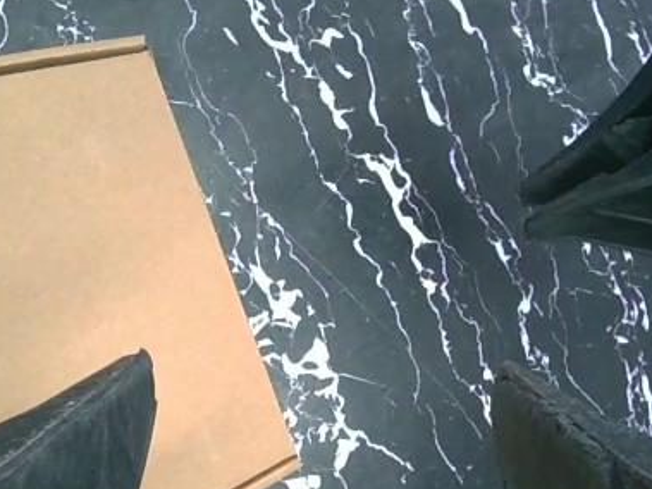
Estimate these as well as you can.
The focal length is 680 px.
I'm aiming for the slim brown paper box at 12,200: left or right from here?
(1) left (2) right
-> (1)
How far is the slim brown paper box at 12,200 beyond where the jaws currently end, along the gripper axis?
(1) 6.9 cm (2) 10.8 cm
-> (2)
